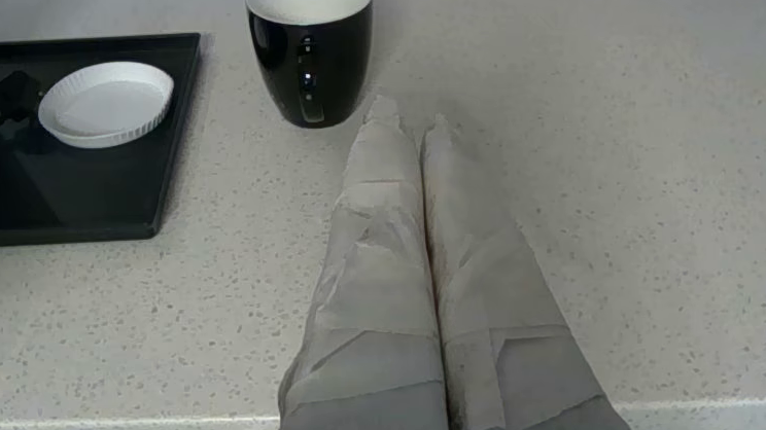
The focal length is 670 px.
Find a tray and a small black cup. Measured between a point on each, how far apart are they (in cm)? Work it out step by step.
Tray: pixel (21, 189), depth ≈ 45.1 cm
Small black cup: pixel (309, 4), depth ≈ 50.3 cm
Offset across the image ≈ 23.8 cm
Depth offset = 50.3 - 45.1 = 5.2 cm
Total distance = sqrt(offset across the image^2 + depth offset^2) = sqrt(23.8^2 + 5.2^2) = 24.4 cm
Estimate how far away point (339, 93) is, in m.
0.470
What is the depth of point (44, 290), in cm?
38.8
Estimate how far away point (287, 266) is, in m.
0.398
